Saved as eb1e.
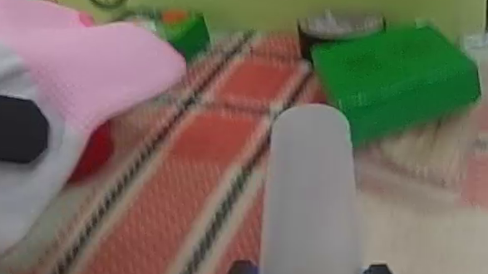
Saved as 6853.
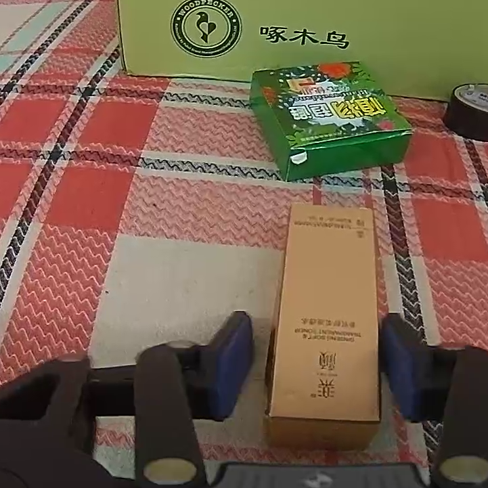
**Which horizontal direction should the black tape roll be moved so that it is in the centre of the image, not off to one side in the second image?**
Left

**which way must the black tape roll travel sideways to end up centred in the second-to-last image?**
Left

